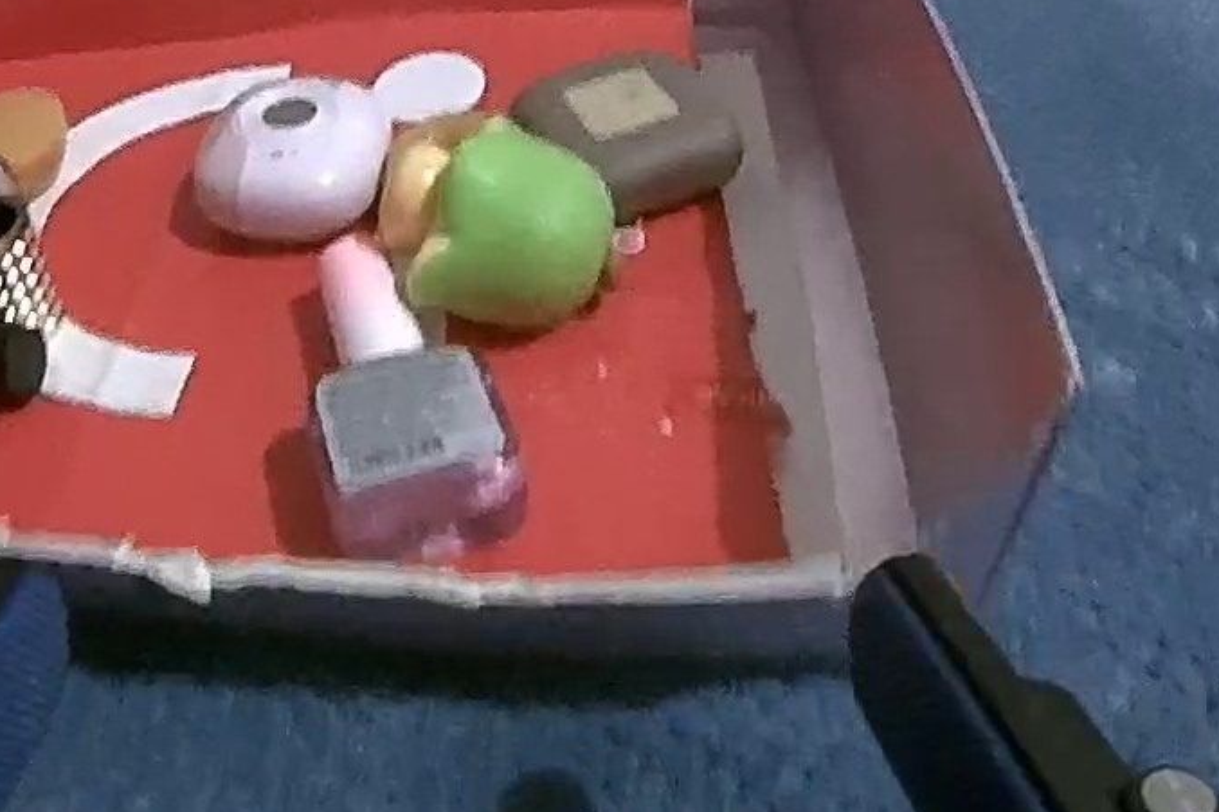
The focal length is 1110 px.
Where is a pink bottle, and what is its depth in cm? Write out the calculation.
Location: (406, 422)
Edge pixels: (311, 415), (488, 379)
Apparent size = sqrt((488 - 311)^2 + (415 - 379)^2) = 181 px
Real size: about 3.1 cm
Depth = focal length * real size / apparent size = 1110 * 3.1 / 181 = 19.0 cm
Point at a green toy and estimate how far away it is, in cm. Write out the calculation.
Location: (515, 251)
Edge pixels: (488, 324), (551, 142)
Apparent size = sqrt((551 - 488)^2 + (324 - 142)^2) = 193 px
Real size: about 3.8 cm
Depth = focal length * real size / apparent size = 1110 * 3.8 / 193 = 21.9 cm
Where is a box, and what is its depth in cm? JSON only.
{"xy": [895, 299], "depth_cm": 21.4}
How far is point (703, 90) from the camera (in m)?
0.261
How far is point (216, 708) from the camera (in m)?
0.171
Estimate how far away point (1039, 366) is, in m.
0.137
